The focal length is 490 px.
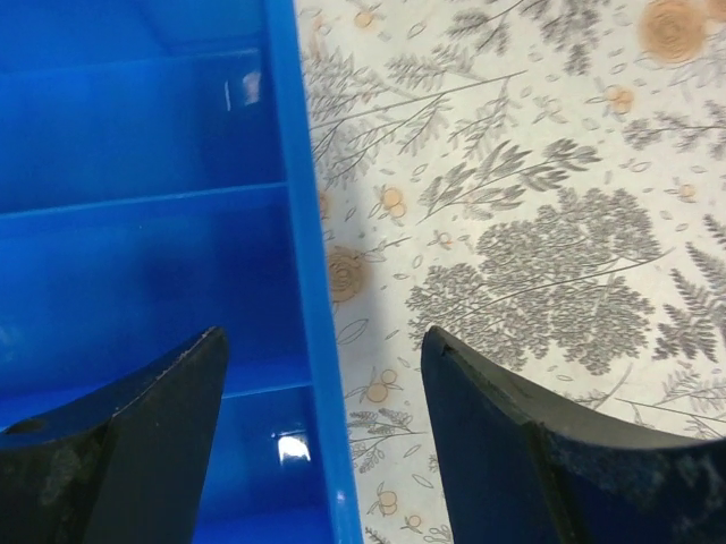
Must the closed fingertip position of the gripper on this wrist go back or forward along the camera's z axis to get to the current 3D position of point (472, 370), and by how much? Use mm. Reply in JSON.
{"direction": "back", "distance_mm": 41}

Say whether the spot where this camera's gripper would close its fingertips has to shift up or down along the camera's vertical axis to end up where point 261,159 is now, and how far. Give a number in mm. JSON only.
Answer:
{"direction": "up", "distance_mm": 79}

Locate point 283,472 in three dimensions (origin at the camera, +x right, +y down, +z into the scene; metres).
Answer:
(-0.043, 0.108, 0.260)

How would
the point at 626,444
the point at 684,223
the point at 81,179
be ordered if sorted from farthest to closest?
1. the point at 684,223
2. the point at 81,179
3. the point at 626,444

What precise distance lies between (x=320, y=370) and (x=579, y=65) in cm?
23.1

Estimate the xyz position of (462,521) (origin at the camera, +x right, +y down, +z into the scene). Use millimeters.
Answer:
(21, 53, 105)

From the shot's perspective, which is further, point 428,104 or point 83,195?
point 428,104

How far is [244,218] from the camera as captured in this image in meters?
0.252

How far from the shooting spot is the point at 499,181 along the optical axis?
0.279m

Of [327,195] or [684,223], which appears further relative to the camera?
[684,223]

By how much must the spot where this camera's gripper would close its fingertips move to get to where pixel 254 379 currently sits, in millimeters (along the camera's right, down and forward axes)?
(-36, 28, 67)

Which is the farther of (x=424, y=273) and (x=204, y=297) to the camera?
(x=424, y=273)

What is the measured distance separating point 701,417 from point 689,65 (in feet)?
0.676

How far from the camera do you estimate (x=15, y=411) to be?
0.211 metres

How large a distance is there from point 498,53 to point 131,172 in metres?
0.209

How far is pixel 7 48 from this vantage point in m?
0.221

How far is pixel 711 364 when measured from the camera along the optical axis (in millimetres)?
303

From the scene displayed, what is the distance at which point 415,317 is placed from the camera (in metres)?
0.272

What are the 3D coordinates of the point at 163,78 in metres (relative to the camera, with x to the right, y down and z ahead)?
(-0.103, -0.099, 0.245)

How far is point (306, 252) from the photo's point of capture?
6.99 inches

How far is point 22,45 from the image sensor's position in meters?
0.220

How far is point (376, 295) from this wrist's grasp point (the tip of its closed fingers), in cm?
12.1

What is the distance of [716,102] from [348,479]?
0.981ft

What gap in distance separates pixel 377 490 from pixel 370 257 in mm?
128

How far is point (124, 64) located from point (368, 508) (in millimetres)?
269

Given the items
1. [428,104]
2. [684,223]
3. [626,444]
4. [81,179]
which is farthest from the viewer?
[684,223]

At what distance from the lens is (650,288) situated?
0.969ft
